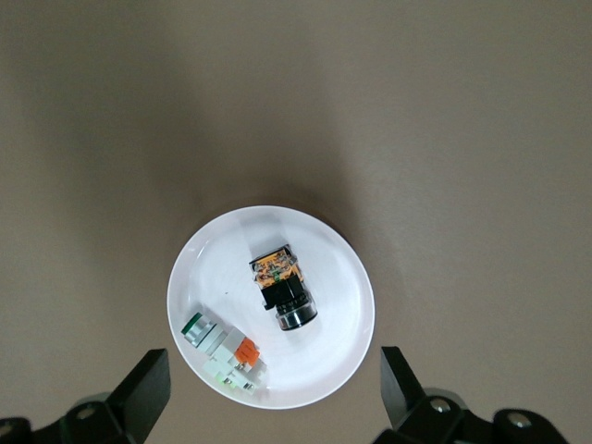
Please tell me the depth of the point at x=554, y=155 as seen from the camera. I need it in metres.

Estimated at 0.285 metres.

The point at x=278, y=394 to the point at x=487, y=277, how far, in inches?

~8.4 inches

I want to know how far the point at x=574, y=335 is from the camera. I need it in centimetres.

30.0 centimetres or so.

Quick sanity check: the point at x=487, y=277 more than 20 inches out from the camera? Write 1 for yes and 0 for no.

0

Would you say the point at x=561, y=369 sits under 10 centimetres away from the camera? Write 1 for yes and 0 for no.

0

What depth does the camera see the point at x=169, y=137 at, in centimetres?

Roughly 32.1 centimetres from the viewpoint.

